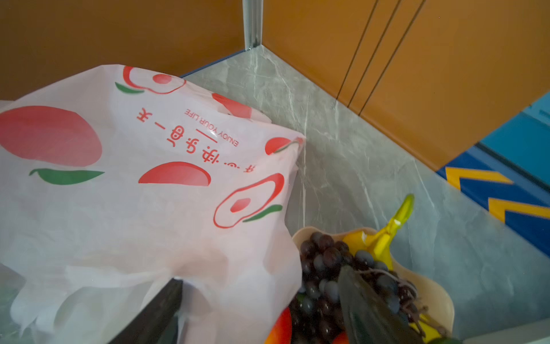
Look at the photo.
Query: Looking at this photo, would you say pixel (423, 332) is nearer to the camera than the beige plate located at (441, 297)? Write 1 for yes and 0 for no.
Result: 1
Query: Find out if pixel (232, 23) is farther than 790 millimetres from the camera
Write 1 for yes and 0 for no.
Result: 0
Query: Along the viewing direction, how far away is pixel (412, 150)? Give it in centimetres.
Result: Estimated at 44.5 centimetres.
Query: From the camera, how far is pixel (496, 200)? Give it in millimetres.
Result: 371 millimetres.
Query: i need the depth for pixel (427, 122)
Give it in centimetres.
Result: Approximately 39.5 centimetres.
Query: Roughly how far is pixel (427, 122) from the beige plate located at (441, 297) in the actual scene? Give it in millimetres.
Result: My estimate is 308 millimetres.
